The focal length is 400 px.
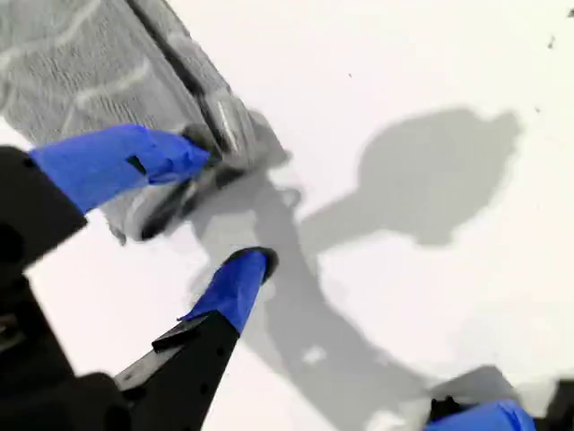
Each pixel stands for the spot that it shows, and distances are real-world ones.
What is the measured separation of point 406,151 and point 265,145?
0.180 feet

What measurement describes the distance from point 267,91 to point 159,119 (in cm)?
4.4

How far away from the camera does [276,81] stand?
0.16 metres

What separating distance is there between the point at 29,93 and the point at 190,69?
74 millimetres

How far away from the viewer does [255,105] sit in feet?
0.53

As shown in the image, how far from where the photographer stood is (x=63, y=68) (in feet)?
0.54

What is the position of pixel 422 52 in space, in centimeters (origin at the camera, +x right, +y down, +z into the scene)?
(4.6, -5.6, 14.0)

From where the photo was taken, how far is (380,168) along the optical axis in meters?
0.15

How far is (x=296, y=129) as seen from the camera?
0.526 feet

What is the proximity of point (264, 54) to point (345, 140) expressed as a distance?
0.146ft

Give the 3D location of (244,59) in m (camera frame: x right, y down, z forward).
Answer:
(-0.018, -0.059, 0.155)

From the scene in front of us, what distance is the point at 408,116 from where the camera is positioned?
149 millimetres

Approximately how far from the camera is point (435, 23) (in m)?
0.14

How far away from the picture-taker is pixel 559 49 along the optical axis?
130 millimetres

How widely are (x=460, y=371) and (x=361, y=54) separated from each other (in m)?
0.13

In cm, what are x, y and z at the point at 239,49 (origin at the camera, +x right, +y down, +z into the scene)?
(-1.9, -6.3, 15.4)

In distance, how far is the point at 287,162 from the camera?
0.16m
